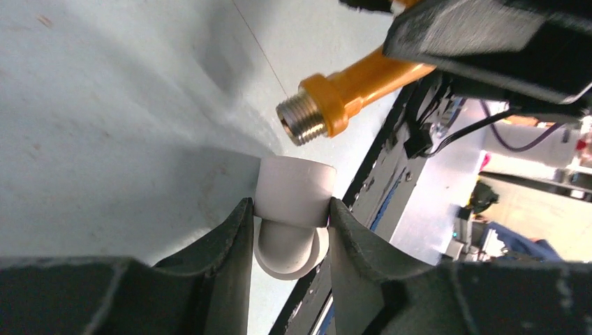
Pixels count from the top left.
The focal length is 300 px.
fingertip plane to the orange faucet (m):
0.011
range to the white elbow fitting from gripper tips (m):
0.024
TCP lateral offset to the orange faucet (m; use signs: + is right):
0.009
